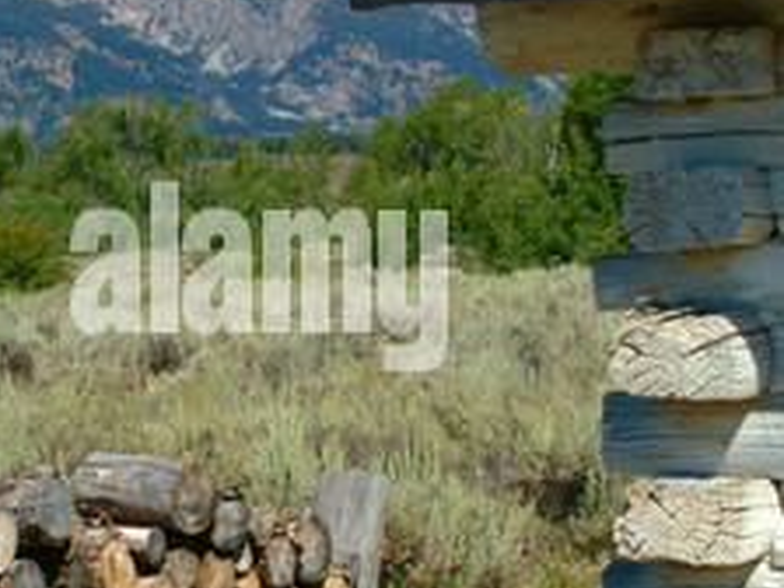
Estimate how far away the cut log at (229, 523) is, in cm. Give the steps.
Endpoints: (238, 492), (224, 556)
Actual size ≈ 30.7 cm
Size in the image = √((238 - 224)² + (556 - 492)²) = 66 px
Focal length ≈ 1420 px
Distance from the camera = focal length × actual size / size in the image = 1420 × 30.7 / 66 = 660.5 cm
